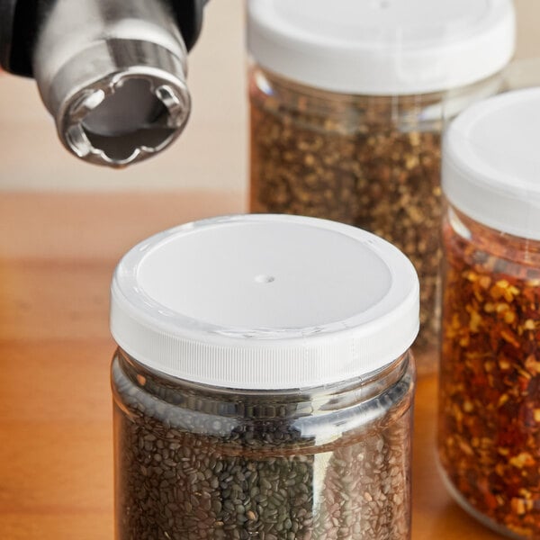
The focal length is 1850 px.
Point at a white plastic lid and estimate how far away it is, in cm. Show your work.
Location: (265, 303)
Endpoints: (111, 303), (416, 303)
Apparent size = 416 - 111 = 305 px
Physical size ≈ 6.7 cm
Depth = focal length × physical size / apparent size = 1850 × 6.7 / 305 = 40.6 cm
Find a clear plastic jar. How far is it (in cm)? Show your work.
Location: (262, 383)
Endpoints: (251, 537), (275, 216)
Apparent size = √((275 - 251)² + (537 - 216)²) = 322 px
Physical size ≈ 7.0 cm
Depth = focal length × physical size / apparent size = 1850 × 7.0 / 322 = 40.2 cm
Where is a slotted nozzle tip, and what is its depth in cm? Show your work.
Location: (124, 117)
Endpoints: (59, 136), (189, 97)
Apparent size = √((189 - 59)² + (136 - 97)²) = 136 px
Physical size ≈ 3.3 cm
Depth = focal length × physical size / apparent size = 1850 × 3.3 / 136 = 44.9 cm
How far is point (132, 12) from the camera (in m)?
0.43
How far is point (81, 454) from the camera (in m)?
0.50
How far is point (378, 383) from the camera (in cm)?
41.0
